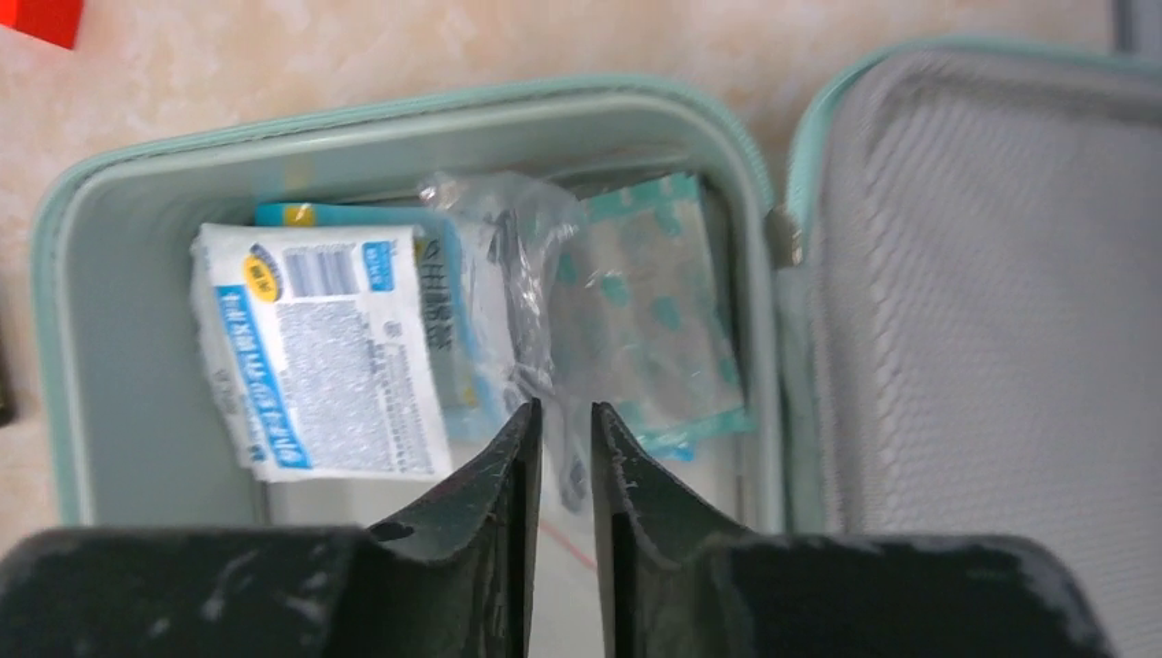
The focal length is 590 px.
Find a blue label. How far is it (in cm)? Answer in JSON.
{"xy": [259, 383], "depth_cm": 21.5}
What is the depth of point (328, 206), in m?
0.21
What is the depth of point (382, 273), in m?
0.18
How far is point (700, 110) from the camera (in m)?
0.13
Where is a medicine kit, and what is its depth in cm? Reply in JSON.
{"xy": [942, 273], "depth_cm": 12.8}
